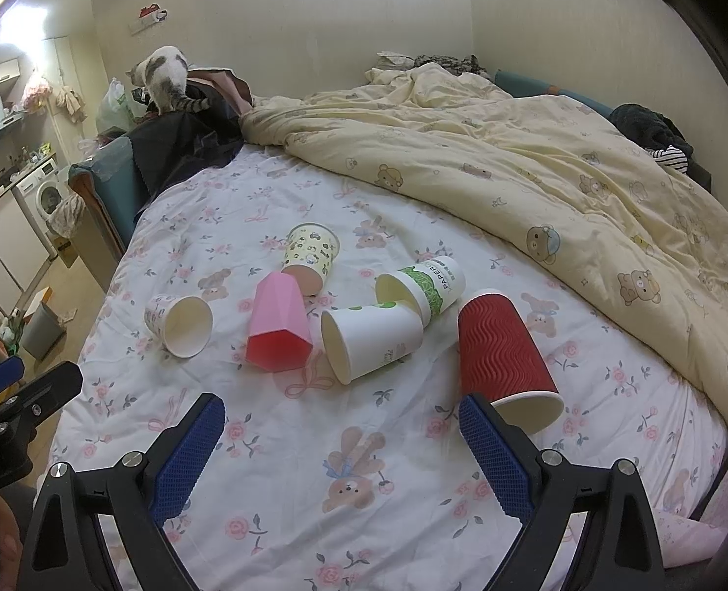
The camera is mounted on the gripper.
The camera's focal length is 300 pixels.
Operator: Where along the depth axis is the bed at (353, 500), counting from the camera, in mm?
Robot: 200mm
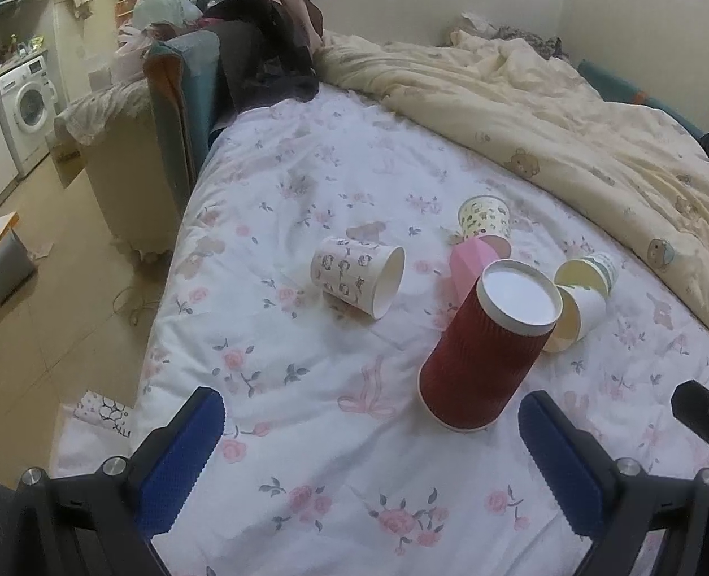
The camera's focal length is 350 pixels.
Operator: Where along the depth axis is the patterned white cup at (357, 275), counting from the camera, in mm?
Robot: 304mm
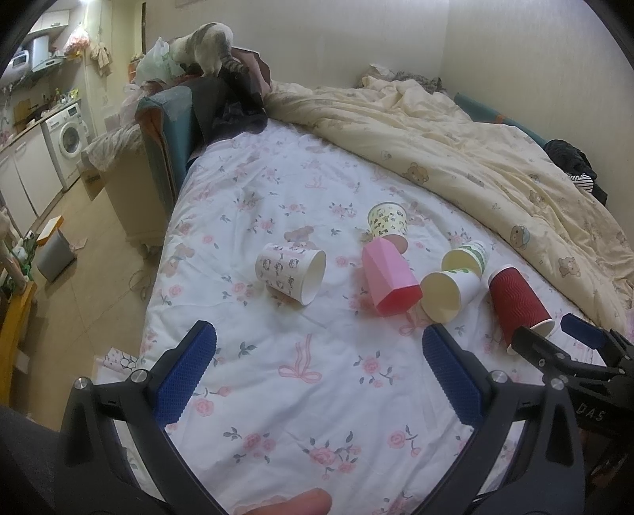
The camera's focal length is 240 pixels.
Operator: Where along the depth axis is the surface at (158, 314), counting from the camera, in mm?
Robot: 253mm
